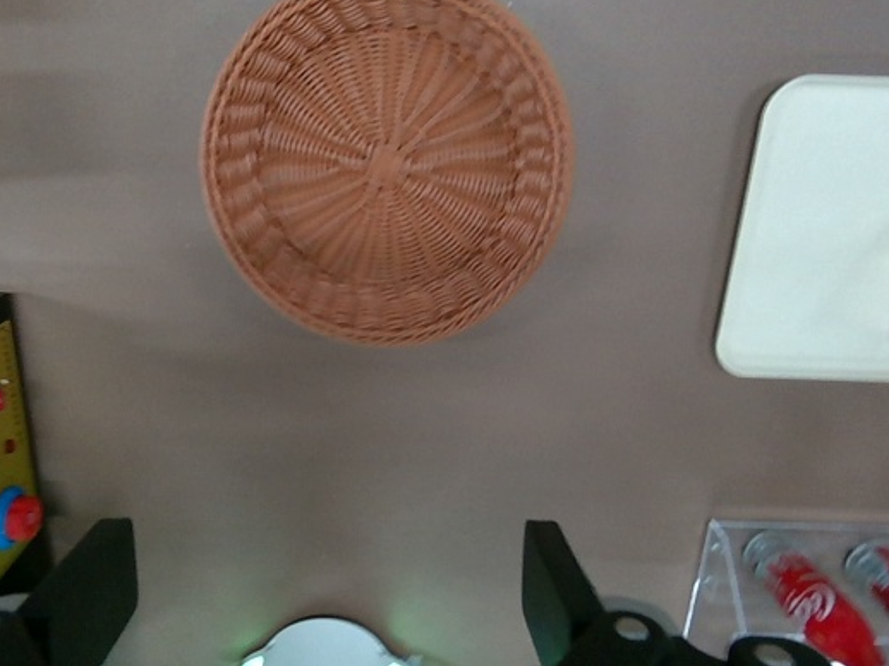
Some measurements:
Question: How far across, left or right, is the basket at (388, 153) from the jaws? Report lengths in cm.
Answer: 1.8 cm right

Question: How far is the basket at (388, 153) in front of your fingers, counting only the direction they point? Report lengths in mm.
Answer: 424 mm

